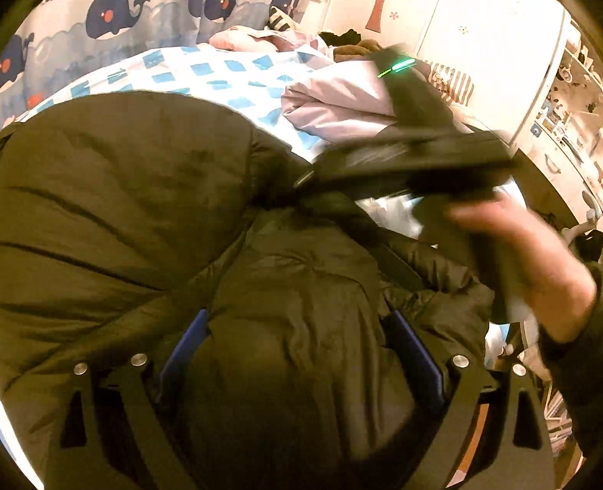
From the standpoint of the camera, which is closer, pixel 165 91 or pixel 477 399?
pixel 477 399

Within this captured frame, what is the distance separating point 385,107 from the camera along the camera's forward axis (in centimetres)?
32.3

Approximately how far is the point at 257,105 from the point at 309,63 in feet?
1.313

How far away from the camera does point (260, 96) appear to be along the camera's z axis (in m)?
0.475

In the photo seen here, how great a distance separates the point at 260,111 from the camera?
17.06 inches

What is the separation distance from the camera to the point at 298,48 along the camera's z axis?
2.156 ft

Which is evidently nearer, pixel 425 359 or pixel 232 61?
pixel 425 359

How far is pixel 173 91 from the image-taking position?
409mm

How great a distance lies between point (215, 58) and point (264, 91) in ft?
0.795

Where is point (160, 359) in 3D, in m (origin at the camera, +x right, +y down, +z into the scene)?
(-0.052, 0.042, 0.070)

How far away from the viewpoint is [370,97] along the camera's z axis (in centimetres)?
32.0

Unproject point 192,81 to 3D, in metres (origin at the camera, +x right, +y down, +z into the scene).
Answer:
(-0.269, -0.406, 0.447)

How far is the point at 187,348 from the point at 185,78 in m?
0.642

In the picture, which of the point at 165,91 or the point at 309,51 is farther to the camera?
the point at 309,51

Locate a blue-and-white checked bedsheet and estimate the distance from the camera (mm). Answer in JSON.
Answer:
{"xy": [208, 78], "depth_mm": 473}

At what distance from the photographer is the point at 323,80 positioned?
0.330 meters

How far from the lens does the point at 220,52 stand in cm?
54.6

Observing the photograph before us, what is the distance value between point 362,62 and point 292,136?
0.208 metres
